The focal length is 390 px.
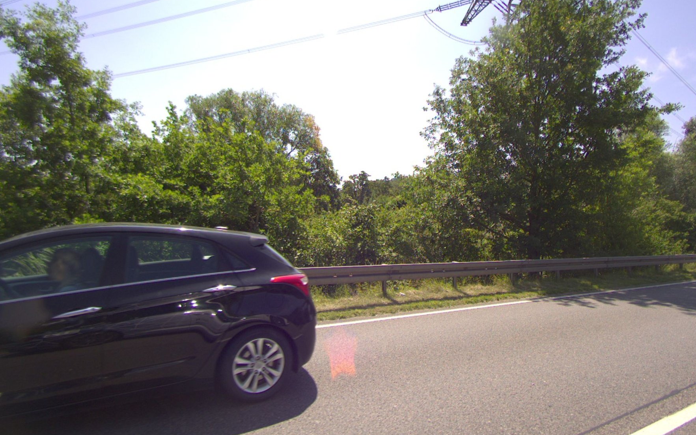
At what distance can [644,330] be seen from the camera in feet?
18.9

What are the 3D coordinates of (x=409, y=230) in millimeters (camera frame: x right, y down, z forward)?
(2111, 423, 13414)

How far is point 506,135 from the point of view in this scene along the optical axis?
40.2ft

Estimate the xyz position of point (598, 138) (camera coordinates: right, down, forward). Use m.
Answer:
(9.59, -2.91, 14.91)

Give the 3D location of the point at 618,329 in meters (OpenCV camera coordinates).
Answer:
(4.06, 1.62, 5.75)

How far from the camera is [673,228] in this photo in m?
19.5

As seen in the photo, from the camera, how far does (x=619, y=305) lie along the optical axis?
7537mm

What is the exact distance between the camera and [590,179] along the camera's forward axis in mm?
14429

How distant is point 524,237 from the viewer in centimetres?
1358

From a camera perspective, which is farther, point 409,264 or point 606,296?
point 606,296

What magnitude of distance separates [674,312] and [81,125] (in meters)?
15.8

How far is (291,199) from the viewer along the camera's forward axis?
11167 millimetres

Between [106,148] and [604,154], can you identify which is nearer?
[106,148]

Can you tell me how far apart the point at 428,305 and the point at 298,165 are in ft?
17.7

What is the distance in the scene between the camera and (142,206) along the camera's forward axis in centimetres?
996

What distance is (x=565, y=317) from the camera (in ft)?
21.2

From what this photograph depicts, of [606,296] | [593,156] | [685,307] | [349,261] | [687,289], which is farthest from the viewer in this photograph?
[593,156]

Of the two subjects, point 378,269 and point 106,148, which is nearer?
point 378,269

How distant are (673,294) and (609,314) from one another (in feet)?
12.5

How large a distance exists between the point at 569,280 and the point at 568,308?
12.6ft

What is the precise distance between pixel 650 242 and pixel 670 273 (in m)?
7.98

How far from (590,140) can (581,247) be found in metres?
4.15

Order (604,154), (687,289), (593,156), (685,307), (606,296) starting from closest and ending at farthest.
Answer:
(685,307) < (606,296) < (687,289) < (604,154) < (593,156)
